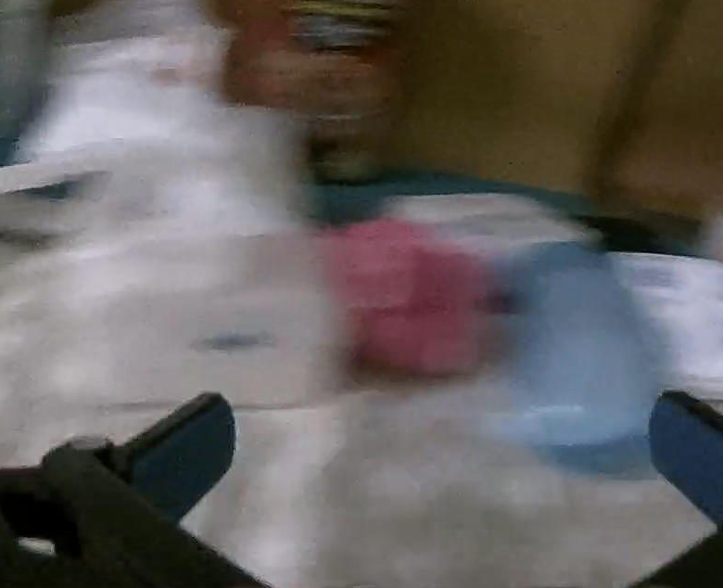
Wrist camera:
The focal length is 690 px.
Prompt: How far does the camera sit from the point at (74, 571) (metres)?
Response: It's about 0.066 m away.

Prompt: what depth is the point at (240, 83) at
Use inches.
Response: 17.3 in from the camera.

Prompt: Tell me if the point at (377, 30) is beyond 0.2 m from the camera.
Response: yes

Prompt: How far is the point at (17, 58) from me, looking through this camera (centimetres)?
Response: 41.0 cm or so.

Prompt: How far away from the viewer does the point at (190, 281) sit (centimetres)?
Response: Approximately 21.1 cm.

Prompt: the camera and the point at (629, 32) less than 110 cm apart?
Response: yes

